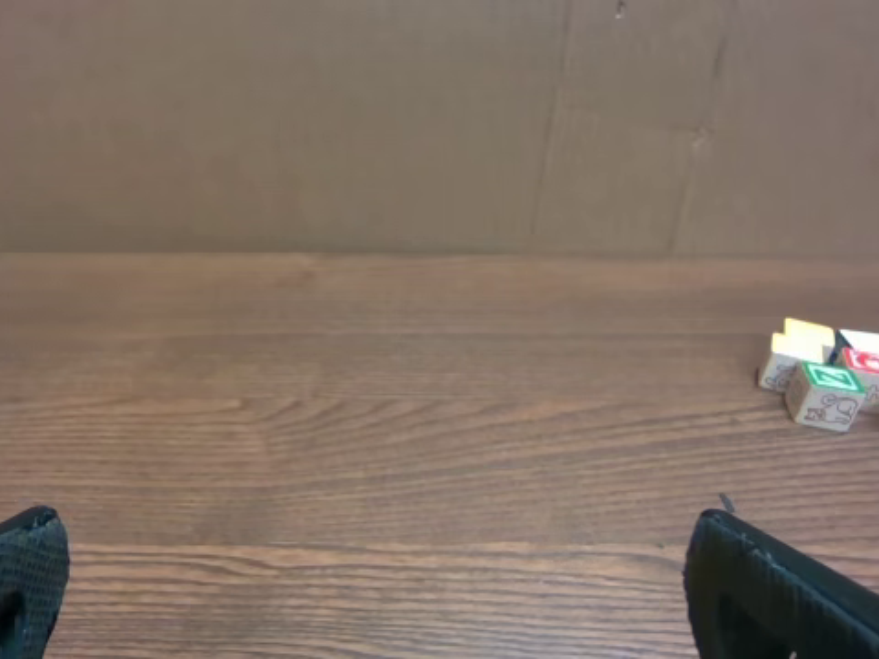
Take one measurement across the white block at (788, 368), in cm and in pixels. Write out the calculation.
Actual size ≈ 3.5 cm
Opposite edges: (781, 391), (797, 342)
Size in the image = √((797 − 781)² + (391 − 342)²) = 52 px
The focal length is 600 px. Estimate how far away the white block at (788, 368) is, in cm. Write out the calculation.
Depth = focal length × actual size / size in the image = 600 × 3.5 / 52 = 40.4 cm
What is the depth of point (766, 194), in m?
0.589
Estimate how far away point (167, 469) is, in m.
0.342
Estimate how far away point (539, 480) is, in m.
0.337
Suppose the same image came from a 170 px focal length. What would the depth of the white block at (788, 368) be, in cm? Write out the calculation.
Depth = focal length × actual size / size in the image = 170 × 3.5 / 52 = 11.4 cm
